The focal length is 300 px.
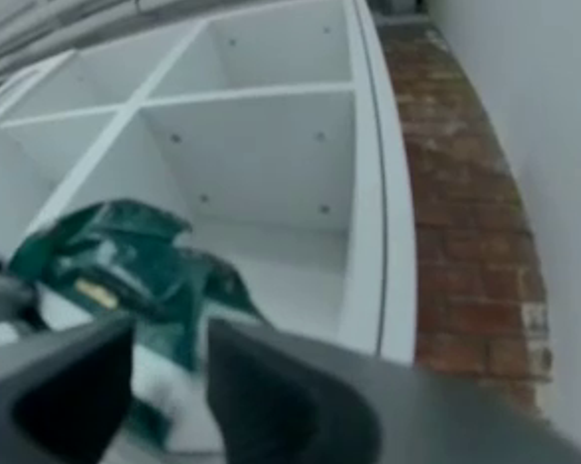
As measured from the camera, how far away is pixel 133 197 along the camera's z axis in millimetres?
331

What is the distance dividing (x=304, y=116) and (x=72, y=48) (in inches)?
65.48

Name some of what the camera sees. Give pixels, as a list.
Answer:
- pack (112, 254)

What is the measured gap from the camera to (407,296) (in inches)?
6.77

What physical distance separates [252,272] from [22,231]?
0.53 metres

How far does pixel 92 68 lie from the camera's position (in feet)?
1.88

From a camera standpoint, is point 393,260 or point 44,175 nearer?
point 393,260

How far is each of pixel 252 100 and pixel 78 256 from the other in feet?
0.76

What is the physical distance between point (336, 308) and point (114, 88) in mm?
720

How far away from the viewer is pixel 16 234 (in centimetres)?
47.3

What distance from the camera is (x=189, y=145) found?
14.20 inches

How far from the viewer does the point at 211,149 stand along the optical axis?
363 mm

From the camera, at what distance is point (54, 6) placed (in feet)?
2.84

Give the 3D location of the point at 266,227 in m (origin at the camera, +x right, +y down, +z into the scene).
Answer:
(-0.036, -0.007, 0.484)

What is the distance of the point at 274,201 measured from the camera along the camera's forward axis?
1.414 feet

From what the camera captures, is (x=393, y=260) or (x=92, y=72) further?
(x=92, y=72)

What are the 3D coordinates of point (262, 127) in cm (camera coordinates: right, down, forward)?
(-2.6, -11.5, 32.5)

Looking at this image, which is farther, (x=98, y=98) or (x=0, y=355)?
(x=98, y=98)
